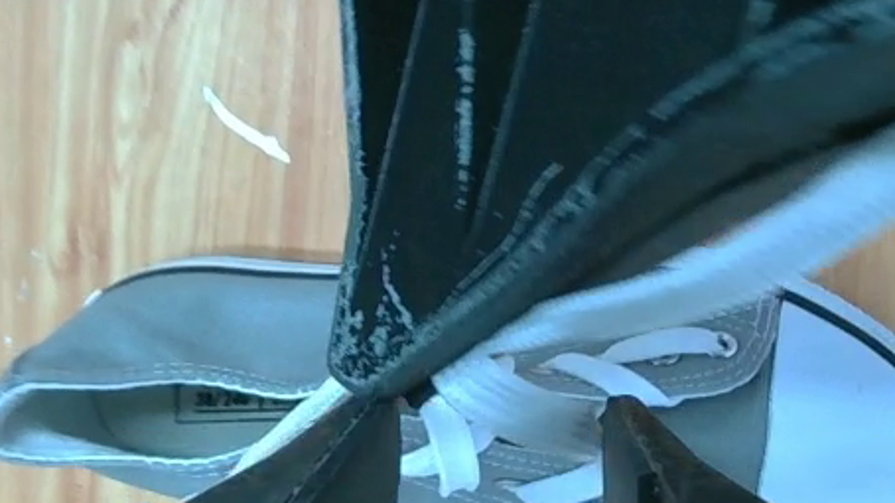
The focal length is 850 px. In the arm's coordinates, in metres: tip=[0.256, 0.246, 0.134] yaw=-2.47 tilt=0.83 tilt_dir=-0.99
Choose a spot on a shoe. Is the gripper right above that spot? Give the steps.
Shoe: at (176, 369)
Spot straight below the gripper: (481, 344)
Offset right in the picture ≈ -0.079 m
Offset up in the picture ≈ -0.001 m
Picture right, in the arm's axes = (cos(yaw), sin(yaw)) = (cos(-2.47), sin(-2.47)) = (-0.783, -0.622)
Picture up, in the arm's axes = (-sin(yaw), cos(yaw)) = (0.622, -0.783)
Move = offset right × picture right + offset up × picture up = -0.079 × (-0.783, -0.622) + (-0.001) × (0.622, -0.783) = (0.061, 0.050) m
Target = tip + move = (0.256, 0.246) + (0.061, 0.050) = (0.317, 0.296) m
Length of the move = √(0.061² + 0.050²) = 0.079 m
Lined up (within 0.02 m)? 0.079 ≥ 0.02, so no
